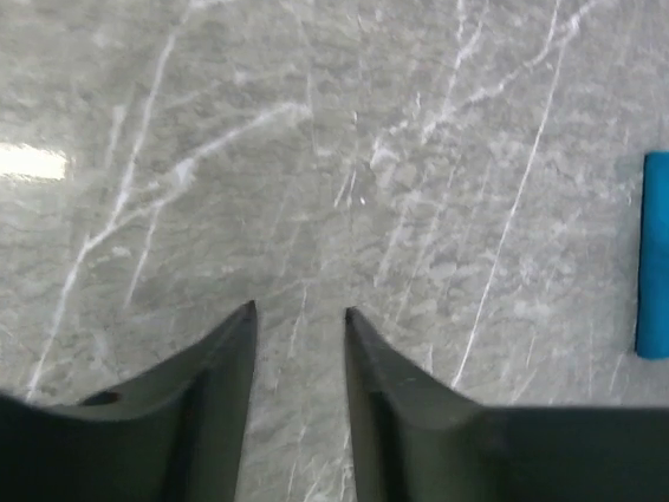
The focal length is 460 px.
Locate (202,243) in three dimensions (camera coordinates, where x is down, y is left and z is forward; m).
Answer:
(-0.004, 0.076, 0.265)

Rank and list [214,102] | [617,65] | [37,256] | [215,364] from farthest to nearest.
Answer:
[617,65], [214,102], [37,256], [215,364]

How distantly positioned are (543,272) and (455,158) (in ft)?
0.466

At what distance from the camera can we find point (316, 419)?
308mm

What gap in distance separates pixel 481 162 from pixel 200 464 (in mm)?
343

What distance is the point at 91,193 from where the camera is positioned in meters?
0.235

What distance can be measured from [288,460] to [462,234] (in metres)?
0.211

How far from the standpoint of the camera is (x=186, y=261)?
26.1cm

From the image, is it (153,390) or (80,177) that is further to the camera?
(80,177)

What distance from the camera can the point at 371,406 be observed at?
0.261ft

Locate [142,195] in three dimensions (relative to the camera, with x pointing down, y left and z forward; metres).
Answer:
(-0.030, 0.104, 0.248)

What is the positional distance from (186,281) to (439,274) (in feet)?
0.624

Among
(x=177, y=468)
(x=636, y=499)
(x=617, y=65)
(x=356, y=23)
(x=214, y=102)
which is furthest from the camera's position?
(x=617, y=65)

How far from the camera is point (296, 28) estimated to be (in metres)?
0.290

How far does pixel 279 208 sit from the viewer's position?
0.289m

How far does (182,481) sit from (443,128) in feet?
1.074

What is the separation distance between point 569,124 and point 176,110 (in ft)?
1.148

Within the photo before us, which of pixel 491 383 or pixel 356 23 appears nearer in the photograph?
pixel 356 23

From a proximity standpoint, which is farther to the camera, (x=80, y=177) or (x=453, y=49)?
(x=453, y=49)

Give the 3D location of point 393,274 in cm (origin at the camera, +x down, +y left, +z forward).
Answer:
(1.7, -4.2, 33.5)

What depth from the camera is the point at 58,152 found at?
0.745 feet

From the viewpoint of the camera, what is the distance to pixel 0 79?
8.43 inches

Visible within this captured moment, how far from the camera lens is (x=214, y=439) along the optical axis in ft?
0.301
